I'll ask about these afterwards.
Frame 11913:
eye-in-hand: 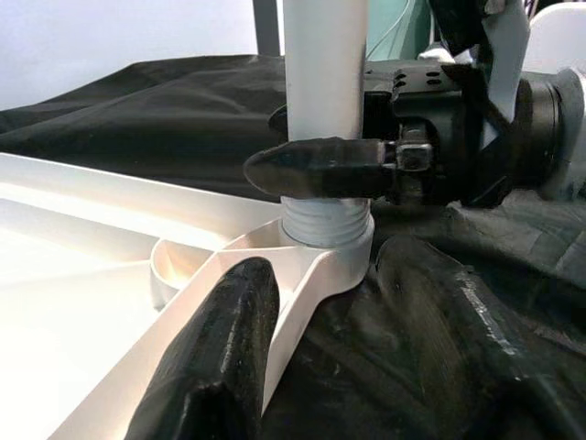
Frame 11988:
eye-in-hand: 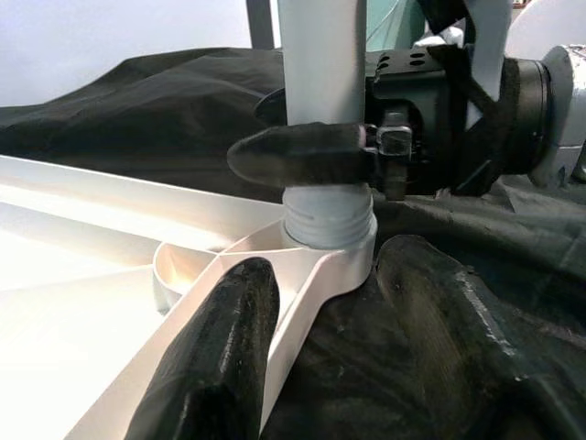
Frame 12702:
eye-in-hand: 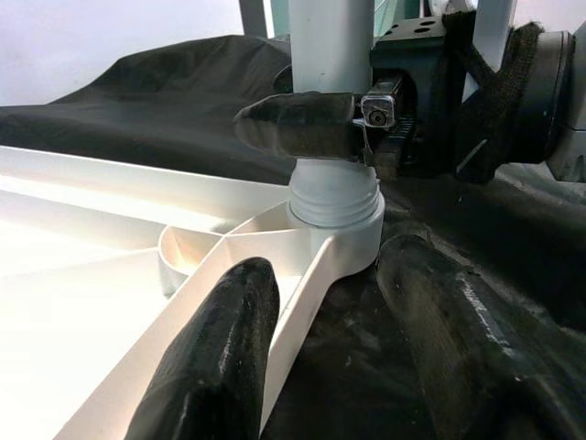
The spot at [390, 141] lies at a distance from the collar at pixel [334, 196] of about 0.051 m.
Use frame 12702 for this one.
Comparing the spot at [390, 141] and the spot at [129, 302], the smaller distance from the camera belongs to the spot at [390, 141].
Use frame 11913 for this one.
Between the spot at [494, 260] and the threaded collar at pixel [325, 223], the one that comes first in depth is the threaded collar at pixel [325, 223].
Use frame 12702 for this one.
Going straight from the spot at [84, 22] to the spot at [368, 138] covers 0.562 m.
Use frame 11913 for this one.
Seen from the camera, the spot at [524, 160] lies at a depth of 0.157 m.
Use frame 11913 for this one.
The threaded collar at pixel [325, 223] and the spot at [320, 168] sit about 0.036 m from each other.
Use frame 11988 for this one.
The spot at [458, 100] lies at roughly 0.145 m from the camera.
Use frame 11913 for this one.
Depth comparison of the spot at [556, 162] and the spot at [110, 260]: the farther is the spot at [110, 260].
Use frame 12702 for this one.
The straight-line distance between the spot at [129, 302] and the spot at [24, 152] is 0.188 m.
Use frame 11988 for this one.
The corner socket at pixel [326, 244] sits 0.191 m from the camera.
